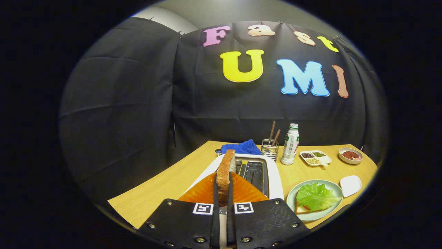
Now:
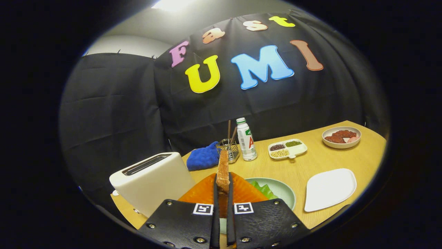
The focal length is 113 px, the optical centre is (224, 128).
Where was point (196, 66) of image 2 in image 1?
[236, 53]
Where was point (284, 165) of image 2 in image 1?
[319, 171]
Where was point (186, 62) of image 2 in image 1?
[223, 46]
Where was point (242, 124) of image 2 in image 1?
[295, 130]
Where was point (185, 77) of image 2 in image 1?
[219, 61]
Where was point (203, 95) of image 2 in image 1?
[236, 86]
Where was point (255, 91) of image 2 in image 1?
[292, 98]
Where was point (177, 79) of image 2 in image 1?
[207, 59]
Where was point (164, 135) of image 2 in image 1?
[171, 117]
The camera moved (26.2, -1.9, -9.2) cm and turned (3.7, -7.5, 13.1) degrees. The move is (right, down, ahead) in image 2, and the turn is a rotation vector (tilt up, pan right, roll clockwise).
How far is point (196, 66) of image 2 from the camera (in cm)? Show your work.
Match in image 1: (236, 53)
Lens distortion: too large to triangulate
Depth: about 76.3 cm
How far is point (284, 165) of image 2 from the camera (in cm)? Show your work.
Match in image 1: (319, 171)
Lens distortion: too large to triangulate
Depth: about 33.6 cm
